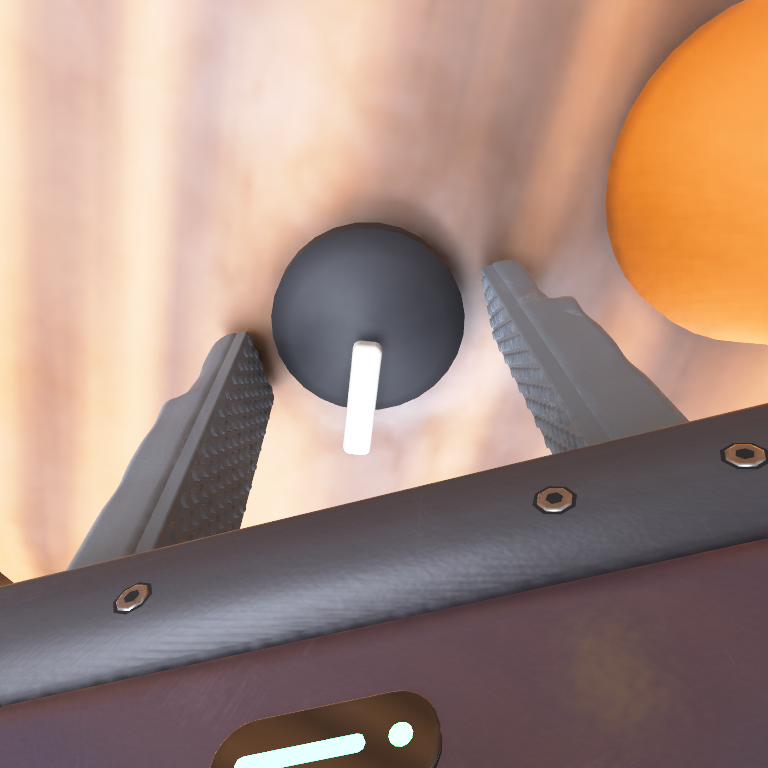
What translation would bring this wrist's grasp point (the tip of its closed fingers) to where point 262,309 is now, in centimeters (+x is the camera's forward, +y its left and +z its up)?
(0.0, 3.3, 0.8)

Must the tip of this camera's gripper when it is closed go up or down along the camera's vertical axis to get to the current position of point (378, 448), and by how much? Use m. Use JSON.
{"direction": "down", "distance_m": 0.037}

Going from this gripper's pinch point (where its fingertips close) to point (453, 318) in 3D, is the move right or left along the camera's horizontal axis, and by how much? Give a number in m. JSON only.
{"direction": "right", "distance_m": 0.023}

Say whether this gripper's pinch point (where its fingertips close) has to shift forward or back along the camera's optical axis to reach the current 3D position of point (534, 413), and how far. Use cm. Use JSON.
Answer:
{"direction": "back", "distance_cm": 4.3}

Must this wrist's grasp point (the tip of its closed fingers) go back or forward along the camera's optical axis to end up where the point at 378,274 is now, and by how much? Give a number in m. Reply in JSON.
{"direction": "back", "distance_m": 0.021}

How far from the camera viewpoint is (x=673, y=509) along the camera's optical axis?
0.204ft

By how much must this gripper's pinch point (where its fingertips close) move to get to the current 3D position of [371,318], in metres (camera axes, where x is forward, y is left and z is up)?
(-0.017, 0.000, 0.003)

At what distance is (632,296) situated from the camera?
186 millimetres

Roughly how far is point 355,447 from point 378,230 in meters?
0.062

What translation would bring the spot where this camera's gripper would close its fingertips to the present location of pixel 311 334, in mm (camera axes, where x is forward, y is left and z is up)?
(-14, 17, -1)

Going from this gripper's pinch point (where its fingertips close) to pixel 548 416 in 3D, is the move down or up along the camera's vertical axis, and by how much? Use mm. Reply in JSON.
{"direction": "down", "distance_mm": 21}

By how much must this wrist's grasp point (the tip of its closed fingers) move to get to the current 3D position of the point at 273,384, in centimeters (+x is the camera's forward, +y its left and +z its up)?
(1.1, 3.2, -1.5)

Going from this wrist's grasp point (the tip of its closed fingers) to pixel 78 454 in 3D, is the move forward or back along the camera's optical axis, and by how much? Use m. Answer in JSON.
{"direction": "forward", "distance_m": 0.021}

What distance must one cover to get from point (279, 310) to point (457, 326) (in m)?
0.051

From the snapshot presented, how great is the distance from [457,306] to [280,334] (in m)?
0.051

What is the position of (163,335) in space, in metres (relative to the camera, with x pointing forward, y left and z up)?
(0.188, 0.068, 0.015)

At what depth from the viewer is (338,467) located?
211 millimetres

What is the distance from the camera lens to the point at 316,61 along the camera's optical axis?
156mm

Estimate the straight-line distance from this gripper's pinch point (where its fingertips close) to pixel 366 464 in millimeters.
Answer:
50

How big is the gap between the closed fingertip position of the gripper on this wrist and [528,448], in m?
0.069
